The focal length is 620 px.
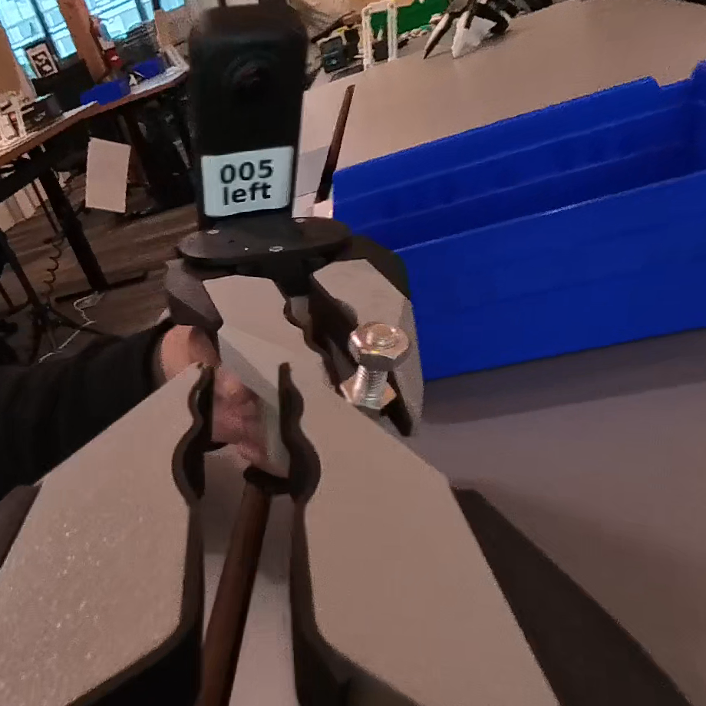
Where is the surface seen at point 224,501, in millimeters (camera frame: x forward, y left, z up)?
(377, 84, -97)

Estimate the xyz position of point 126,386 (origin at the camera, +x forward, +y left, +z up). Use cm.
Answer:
(34.2, 13.3, -2.1)

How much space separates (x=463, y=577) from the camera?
8.0cm

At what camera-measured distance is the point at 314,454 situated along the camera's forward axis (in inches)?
3.99

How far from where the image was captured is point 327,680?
0.221 ft

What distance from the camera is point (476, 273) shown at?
390mm

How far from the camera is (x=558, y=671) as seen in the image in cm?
6.9

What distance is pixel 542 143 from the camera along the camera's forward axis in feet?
1.825

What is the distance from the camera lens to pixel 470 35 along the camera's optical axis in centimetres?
148.9

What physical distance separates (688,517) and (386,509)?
262mm

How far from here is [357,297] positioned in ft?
0.727

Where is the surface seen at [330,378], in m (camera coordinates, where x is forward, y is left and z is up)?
(0.173, 0.008, -0.009)

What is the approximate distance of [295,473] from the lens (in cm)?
10.9
